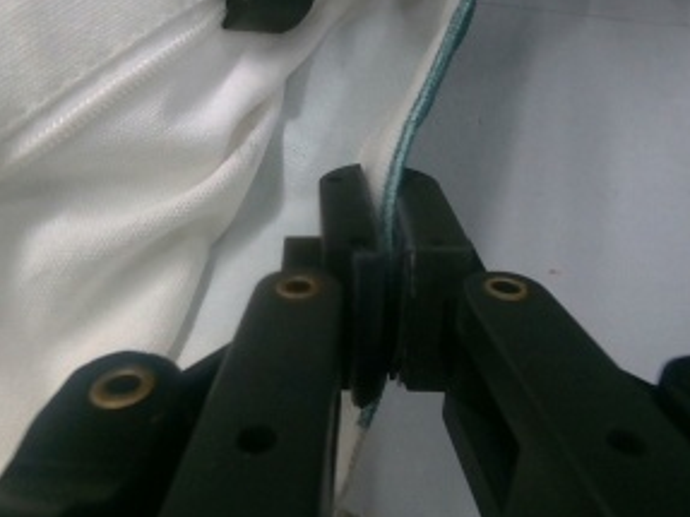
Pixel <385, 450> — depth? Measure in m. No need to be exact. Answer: Close to 0.13 meters.
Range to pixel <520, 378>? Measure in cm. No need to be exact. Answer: That's 6 centimeters.
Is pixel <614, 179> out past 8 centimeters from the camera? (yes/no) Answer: Yes
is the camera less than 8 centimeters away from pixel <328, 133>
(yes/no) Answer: No
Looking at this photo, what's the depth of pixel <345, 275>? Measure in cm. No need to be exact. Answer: Close to 8 centimeters.
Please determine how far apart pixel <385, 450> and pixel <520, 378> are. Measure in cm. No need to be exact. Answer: That's roughly 8 centimeters.
